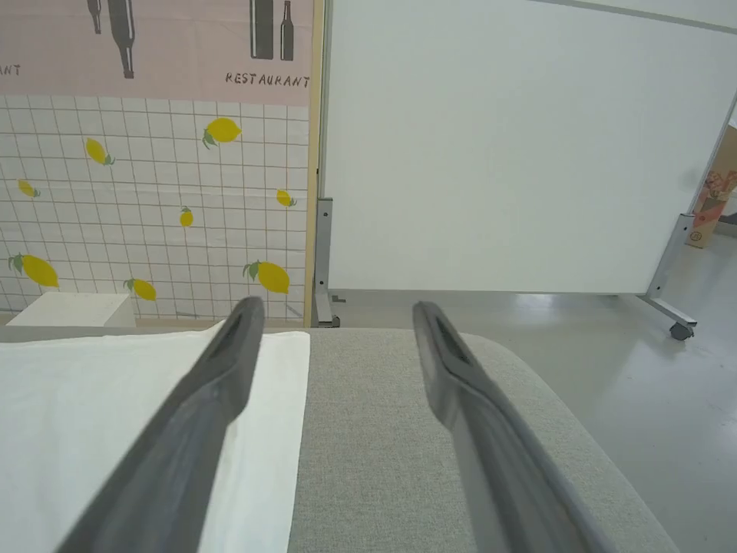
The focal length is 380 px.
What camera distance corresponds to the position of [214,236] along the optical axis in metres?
0.891

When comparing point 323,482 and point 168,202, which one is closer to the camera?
point 323,482

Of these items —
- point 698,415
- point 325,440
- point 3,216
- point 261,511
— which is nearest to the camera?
point 261,511

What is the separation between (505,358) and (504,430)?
0.470 m

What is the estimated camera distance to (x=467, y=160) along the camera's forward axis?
108.4cm

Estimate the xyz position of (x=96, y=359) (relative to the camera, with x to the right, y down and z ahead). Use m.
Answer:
(-0.295, 0.091, 0.377)

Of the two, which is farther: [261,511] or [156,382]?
[156,382]

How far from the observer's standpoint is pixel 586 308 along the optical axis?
143.4 cm

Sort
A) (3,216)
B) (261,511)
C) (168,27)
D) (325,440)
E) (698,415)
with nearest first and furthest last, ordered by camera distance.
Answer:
(261,511), (325,440), (168,27), (3,216), (698,415)

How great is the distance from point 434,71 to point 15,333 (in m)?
1.010

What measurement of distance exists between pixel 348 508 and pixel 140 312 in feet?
2.980

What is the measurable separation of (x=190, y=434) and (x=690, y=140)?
1.513 m

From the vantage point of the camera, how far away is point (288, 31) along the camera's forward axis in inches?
28.84

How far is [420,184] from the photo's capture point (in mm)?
1093

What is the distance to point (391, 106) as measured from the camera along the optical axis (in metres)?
0.988

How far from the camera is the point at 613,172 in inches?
45.88

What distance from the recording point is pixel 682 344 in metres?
1.262

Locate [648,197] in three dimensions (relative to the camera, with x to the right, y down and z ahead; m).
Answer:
(0.843, -0.238, 1.220)

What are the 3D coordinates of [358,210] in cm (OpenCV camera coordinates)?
(-3.0, -19.0, 110.0)

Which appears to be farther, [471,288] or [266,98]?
[471,288]

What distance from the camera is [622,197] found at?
120.6cm

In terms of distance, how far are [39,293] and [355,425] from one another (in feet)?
3.319

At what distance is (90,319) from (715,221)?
299.5cm
